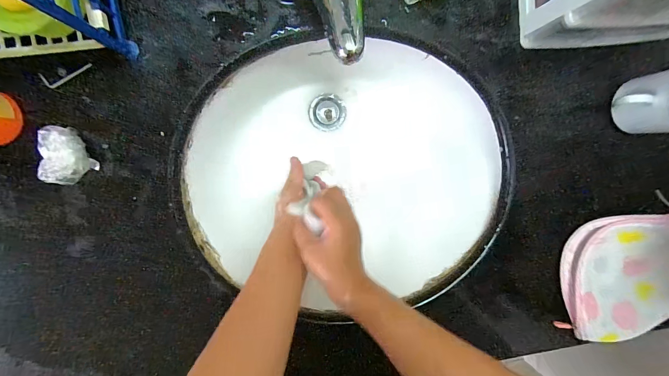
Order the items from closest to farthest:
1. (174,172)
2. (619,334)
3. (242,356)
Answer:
1. (242,356)
2. (174,172)
3. (619,334)

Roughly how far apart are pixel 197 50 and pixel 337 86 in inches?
9.13

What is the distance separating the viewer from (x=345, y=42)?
309 millimetres

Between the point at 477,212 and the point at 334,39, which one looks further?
the point at 477,212

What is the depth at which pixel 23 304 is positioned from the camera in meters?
0.367

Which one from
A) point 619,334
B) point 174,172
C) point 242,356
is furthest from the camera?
point 619,334

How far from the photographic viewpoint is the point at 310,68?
1.650 ft

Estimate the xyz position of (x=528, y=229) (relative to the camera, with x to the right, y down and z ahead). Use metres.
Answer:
(0.272, 0.058, 0.435)

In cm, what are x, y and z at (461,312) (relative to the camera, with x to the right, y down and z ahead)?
(17.3, 16.9, 42.1)

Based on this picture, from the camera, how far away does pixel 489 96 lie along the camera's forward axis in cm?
40.5

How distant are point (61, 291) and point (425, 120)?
1.778 ft

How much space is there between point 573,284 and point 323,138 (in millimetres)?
420

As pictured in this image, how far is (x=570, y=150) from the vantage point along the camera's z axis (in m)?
0.434

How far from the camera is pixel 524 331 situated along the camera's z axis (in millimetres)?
428

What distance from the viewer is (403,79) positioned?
1.627 ft

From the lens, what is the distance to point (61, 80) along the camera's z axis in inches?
13.16

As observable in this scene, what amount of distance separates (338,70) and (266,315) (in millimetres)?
387

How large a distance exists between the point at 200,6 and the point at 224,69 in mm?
70

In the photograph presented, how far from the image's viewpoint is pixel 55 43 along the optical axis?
0.309 meters

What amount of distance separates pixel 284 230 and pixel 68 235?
25.4cm

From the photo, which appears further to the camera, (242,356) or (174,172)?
(174,172)

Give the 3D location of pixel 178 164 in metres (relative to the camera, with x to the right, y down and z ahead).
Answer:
(-0.187, -0.029, 0.371)

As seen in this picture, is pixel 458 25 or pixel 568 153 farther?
pixel 568 153
